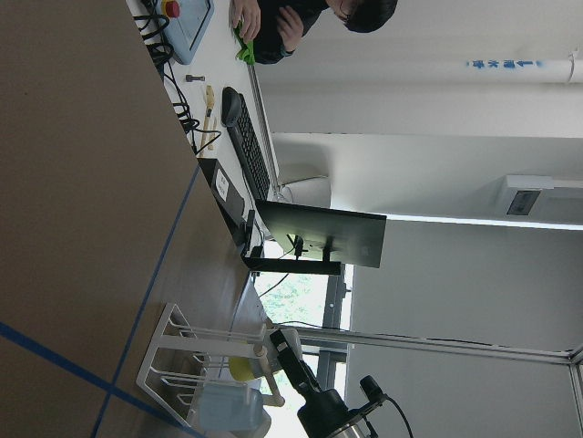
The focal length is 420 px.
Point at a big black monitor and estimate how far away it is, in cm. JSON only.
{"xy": [334, 237], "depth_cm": 114.2}
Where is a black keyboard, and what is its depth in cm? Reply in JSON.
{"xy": [241, 134], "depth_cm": 125.4}
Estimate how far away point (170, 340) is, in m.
0.64
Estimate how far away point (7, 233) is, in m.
0.38
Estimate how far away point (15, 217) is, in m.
0.39
